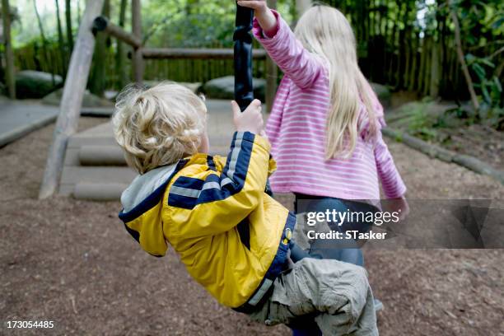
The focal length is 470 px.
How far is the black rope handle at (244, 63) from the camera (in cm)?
132.1
